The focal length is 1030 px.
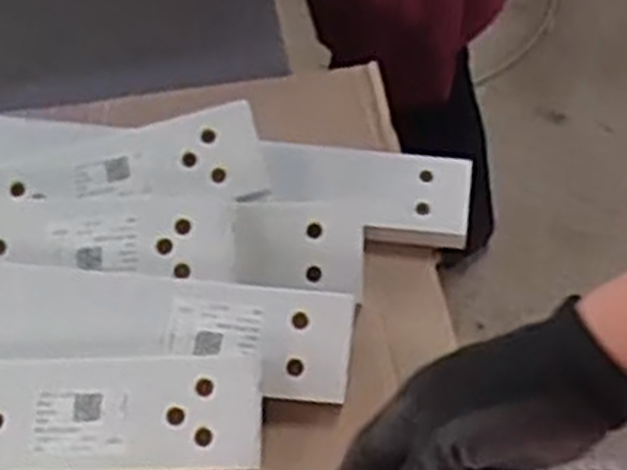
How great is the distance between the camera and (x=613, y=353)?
0.413 metres

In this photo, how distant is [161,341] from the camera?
26.01 inches

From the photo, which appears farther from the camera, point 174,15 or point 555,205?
point 555,205

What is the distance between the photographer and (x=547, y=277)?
154.3cm

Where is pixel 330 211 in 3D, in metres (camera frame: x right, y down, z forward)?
(0.012, -0.017, 0.729)

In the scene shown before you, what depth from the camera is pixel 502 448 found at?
17.15 inches

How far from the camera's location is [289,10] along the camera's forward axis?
1.171 m

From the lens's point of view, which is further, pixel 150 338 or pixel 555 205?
pixel 555 205

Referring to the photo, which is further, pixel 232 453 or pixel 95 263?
pixel 95 263

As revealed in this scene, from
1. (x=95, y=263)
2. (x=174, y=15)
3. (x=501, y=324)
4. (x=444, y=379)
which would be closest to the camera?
(x=444, y=379)

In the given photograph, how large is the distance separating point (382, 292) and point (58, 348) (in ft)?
0.705

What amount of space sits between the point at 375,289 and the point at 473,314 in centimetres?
80.6

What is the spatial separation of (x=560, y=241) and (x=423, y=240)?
88.2 cm

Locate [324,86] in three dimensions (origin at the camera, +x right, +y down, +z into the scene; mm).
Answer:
(10, -118, 827)

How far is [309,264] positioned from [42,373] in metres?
0.183

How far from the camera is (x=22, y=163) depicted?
0.762 meters

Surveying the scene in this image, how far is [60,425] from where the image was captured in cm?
63.7

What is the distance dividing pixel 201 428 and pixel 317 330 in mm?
95

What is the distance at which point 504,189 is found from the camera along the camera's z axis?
1.572m

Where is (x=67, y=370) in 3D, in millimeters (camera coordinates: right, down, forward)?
(-148, 83, 645)

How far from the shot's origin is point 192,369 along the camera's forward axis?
0.640 m

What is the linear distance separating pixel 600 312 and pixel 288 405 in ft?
0.907

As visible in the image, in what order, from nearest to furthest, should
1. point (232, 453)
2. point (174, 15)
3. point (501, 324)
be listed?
point (232, 453) → point (174, 15) → point (501, 324)
